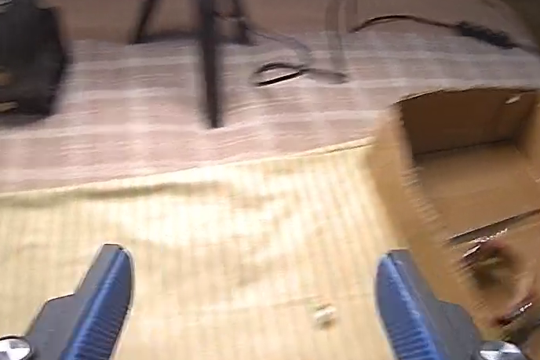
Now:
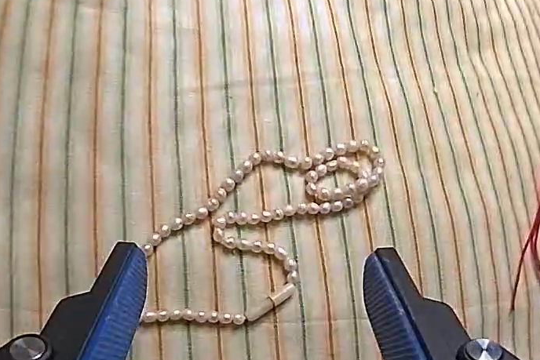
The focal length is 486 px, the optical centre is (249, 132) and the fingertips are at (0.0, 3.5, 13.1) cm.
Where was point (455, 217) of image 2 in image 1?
out of view
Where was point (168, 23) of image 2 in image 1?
[1, 294]
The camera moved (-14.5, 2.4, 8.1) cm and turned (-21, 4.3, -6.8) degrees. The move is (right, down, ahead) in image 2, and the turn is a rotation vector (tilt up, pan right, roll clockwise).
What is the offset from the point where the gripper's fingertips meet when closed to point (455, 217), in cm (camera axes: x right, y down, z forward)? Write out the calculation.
Match in image 1: out of view, so can't triangulate
Depth by eye ≈ 17.9 cm
Right of the camera ≈ 8.2 cm
Down from the camera ≈ 3.4 cm
Offset = (right, down, depth) − fingertips = (8.2, 3.4, 17.9) − (0.0, 3.5, 13.1) = (8.2, -0.1, 4.8) cm
Between the fingers? no
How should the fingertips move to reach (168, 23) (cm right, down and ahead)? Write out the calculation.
Match in image 1: (1, 294)
Lens distortion: too large to triangulate
Depth by eye ≈ 17.9 cm
Right of the camera = (x − centre x) × depth ÷ focal length = (168 − 249) × 17.9 ÷ 486 = -3.0 cm
Down from the camera = (y − centre y) × depth ÷ focal length = (23 − 132) × 17.9 ÷ 486 = -4.0 cm
Offset = (right, down, depth) − fingertips = (-3.0, -4.0, 17.9) − (0.0, 3.5, 13.1) = (-3.0, -7.5, 4.8) cm
Between the fingers? no
